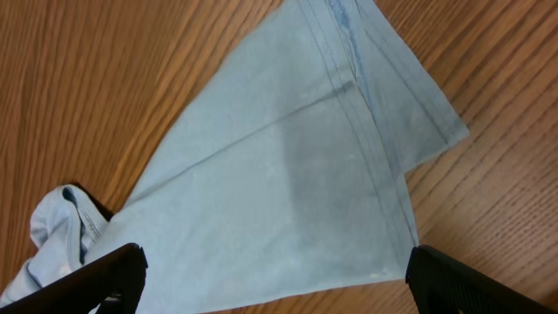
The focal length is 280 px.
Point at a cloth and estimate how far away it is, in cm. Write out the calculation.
Pixel: (266, 213)
Endpoints: (191, 103), (402, 278)
Apparent span = sqrt((402 - 191)**2 + (278 - 103)**2) = 274 px
True span ~ 22.8 cm
Depth = focal length * true span / apparent span = 280 * 22.8 / 274 = 23.3 cm
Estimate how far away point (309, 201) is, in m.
0.234
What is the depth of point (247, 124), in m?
0.227
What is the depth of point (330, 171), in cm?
22.3
